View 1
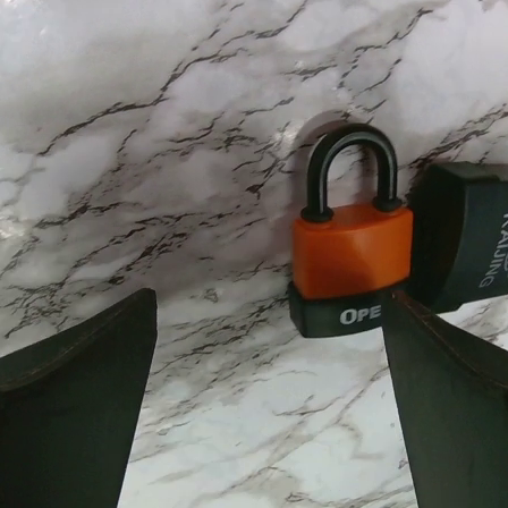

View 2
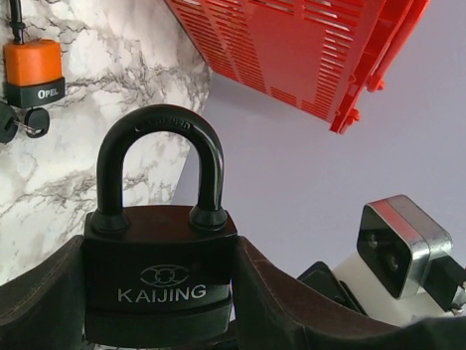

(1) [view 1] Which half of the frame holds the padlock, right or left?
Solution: right
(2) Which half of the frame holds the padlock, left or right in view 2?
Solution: left
